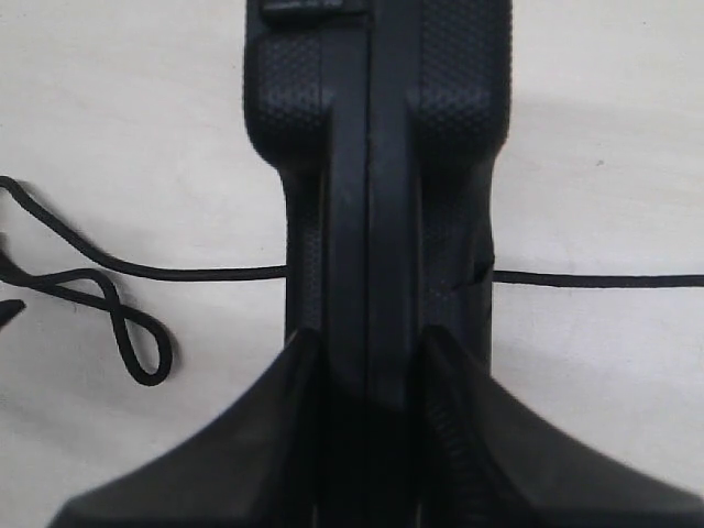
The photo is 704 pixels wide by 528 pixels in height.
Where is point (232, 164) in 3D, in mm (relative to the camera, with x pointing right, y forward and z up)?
(-76, 348, 49)

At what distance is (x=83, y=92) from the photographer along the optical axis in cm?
36.9

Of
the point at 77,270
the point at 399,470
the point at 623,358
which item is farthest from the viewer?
the point at 77,270

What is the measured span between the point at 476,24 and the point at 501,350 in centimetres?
23.7

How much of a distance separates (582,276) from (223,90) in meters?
0.248

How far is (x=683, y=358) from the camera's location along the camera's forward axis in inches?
11.76

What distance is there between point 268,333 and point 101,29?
0.773ft

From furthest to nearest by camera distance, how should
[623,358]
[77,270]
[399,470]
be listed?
1. [77,270]
2. [623,358]
3. [399,470]

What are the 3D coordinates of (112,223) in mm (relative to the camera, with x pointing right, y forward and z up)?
(-156, 358, 12)

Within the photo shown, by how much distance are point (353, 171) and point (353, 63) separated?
23 millimetres

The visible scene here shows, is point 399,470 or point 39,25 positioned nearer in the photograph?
point 399,470

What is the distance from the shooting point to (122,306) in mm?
349

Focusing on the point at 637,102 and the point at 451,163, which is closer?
the point at 451,163

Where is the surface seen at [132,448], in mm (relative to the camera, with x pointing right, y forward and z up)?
(-137, 343, -130)

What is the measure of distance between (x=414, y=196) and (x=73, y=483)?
344 millimetres

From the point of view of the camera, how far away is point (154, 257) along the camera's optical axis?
0.351m

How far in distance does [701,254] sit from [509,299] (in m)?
0.105

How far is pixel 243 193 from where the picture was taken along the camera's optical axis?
345mm

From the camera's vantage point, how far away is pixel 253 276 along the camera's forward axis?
0.338m

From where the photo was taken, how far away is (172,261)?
1.146 feet

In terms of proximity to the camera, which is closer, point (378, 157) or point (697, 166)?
point (378, 157)

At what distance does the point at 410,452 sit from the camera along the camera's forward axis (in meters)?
0.106

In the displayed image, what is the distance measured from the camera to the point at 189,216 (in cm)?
35.0
